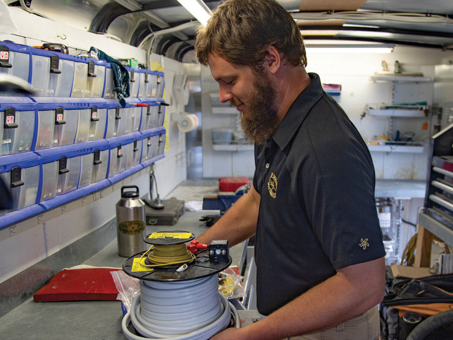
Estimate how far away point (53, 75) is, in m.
1.982
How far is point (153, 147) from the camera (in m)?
3.615
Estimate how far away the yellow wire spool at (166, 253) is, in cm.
132.4
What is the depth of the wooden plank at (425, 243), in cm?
408.2
